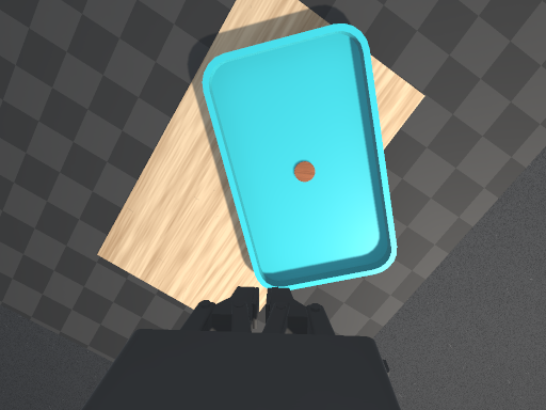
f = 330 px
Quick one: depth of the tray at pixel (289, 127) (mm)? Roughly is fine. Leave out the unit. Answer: 401
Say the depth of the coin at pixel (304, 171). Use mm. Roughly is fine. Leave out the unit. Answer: 414
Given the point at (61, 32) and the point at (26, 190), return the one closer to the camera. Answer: point at (61, 32)
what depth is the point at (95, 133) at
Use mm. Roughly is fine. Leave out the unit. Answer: 414
